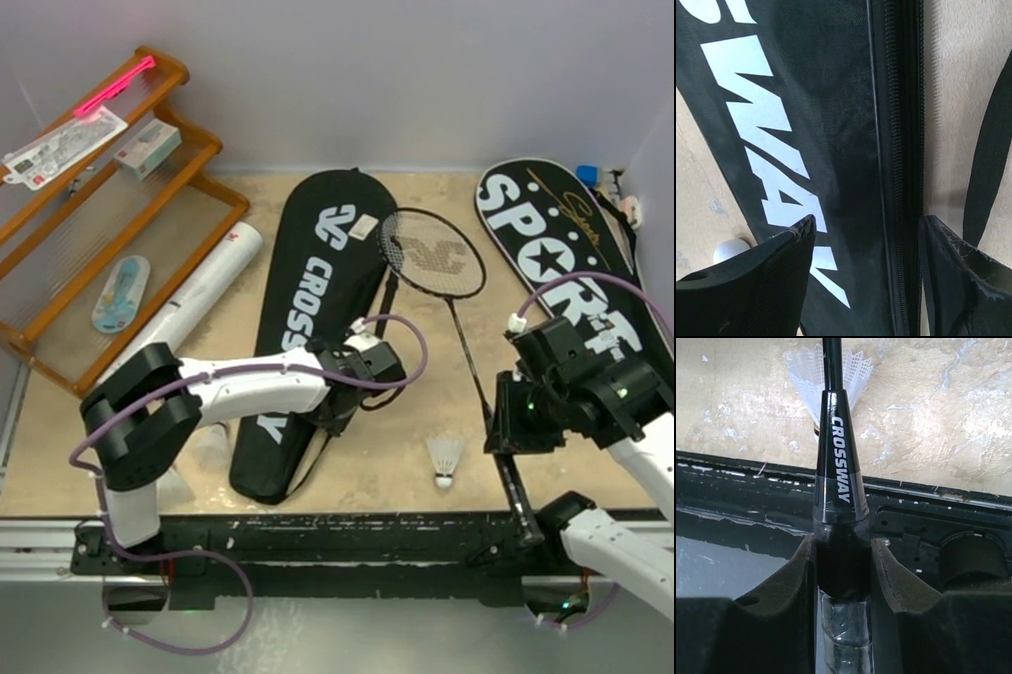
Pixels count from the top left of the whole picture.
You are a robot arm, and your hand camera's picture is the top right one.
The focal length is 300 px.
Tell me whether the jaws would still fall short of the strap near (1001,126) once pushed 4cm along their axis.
No

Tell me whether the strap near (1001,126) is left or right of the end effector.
Right

